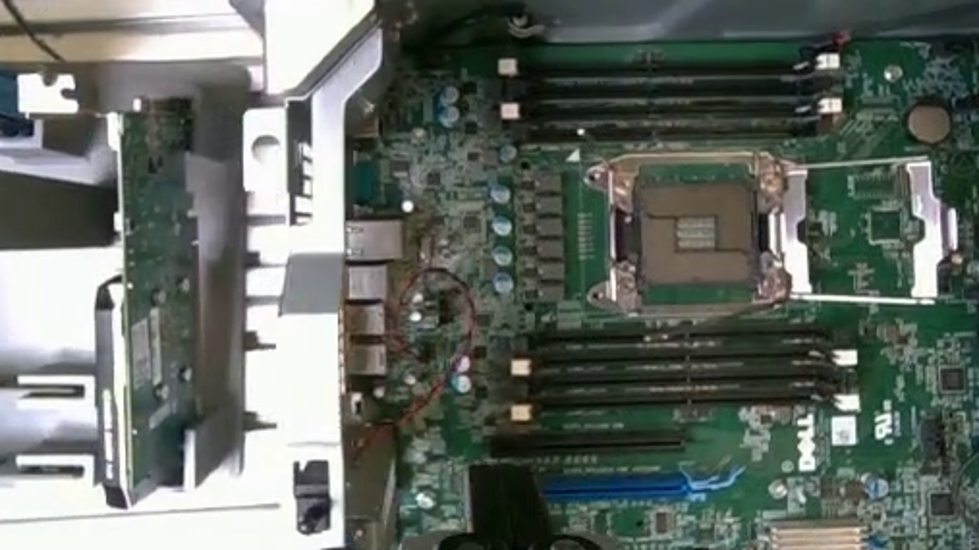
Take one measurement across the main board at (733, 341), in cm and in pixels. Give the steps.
Actual size ~ 28.7 cm
Edges: (367, 341), (974, 341)
Size in the image = 974 - 367 = 607 px
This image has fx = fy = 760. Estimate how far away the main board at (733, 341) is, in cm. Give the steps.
Distance from the camera = focal length * actual size / size in the image = 760 * 28.7 / 607 = 35.9 cm
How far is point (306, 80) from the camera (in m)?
0.214
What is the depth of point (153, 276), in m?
0.309
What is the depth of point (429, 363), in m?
0.356
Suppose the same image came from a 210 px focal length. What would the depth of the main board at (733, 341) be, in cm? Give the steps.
Distance from the camera = focal length * actual size / size in the image = 210 * 28.7 / 607 = 9.9 cm
